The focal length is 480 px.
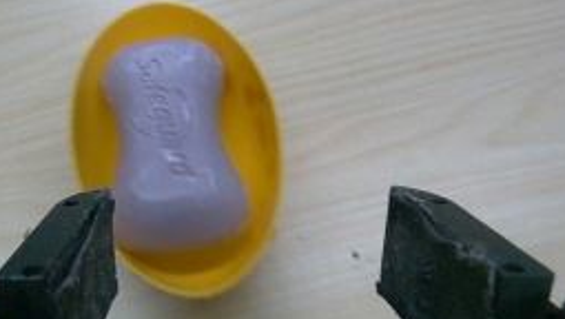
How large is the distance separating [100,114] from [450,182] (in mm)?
162

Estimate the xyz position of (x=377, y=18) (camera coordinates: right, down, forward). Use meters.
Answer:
(0.052, -0.079, 0.287)

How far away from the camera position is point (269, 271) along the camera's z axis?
207 mm

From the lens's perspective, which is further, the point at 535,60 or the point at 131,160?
the point at 535,60

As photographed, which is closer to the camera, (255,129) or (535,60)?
(255,129)

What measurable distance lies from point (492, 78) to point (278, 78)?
11.2 cm

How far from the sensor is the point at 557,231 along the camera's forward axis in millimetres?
231

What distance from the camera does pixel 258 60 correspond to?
26.4cm

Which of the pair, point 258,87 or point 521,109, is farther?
point 521,109

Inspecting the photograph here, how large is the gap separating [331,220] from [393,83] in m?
0.087

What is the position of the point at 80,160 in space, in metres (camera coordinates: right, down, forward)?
(-0.073, 0.000, 0.165)

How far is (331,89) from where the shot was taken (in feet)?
0.849

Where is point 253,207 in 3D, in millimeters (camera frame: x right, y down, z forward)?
(-11, 18, 177)

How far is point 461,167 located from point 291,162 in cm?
8.1

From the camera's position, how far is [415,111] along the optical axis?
0.842ft

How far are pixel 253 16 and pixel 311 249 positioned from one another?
0.140 m

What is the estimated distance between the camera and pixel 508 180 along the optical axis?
0.792 feet

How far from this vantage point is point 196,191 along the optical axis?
15.9 cm

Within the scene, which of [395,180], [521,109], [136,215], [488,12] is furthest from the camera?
[488,12]

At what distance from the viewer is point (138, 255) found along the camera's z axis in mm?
162

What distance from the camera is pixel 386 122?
251 millimetres

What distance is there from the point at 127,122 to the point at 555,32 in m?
0.245

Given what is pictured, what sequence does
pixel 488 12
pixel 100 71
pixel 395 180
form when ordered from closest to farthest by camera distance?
pixel 100 71 → pixel 395 180 → pixel 488 12
